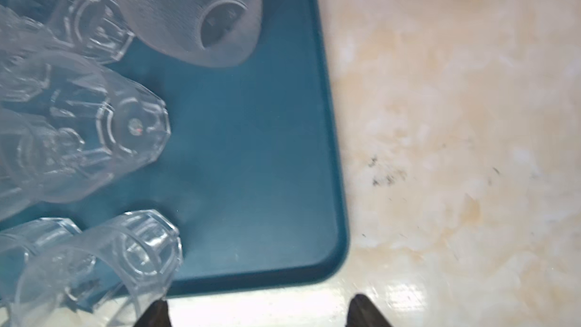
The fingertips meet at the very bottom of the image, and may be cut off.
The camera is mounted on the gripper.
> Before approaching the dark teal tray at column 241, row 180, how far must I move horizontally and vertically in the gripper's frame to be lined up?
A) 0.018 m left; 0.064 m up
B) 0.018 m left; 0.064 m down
B)
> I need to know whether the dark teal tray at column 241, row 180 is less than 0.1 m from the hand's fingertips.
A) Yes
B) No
B)
